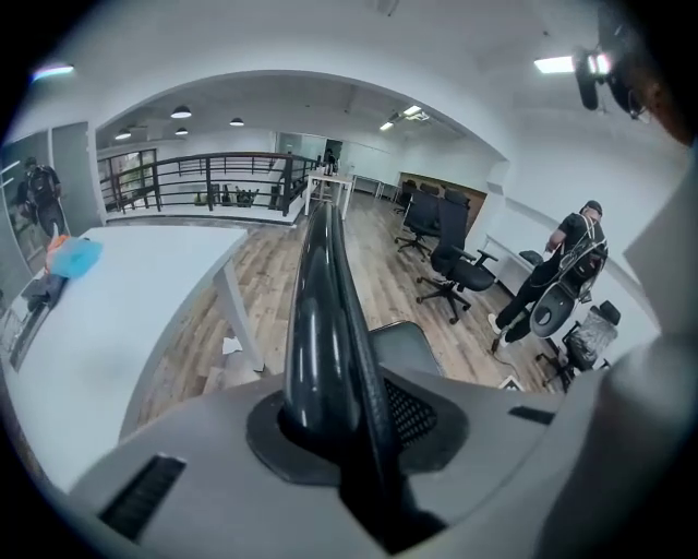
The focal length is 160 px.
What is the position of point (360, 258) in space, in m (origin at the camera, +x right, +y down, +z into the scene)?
(0.104, -0.285, 2.039)

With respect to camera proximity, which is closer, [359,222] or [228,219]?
[228,219]

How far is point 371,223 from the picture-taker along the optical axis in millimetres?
3401

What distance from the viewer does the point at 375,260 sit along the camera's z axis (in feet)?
6.839

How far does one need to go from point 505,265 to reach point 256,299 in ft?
12.536

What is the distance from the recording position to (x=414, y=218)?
241.9cm

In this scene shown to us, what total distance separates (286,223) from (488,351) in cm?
300.3

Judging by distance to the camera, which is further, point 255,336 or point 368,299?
point 368,299

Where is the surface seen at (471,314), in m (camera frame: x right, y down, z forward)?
(1.361, 0.387, 1.625)

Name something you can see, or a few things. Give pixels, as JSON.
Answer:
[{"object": "person", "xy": [562, 269]}, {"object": "railing", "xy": [195, 175]}]

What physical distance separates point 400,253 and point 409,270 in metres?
0.446

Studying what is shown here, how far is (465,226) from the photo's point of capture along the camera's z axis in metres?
1.535

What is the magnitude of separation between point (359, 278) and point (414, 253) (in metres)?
1.384

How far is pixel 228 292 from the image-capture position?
430 mm

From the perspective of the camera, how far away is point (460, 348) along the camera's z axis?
121.2cm

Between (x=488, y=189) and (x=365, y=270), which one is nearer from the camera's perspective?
(x=365, y=270)

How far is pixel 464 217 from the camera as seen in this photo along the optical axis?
1506 millimetres

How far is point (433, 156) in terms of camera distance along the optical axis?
13.720 ft
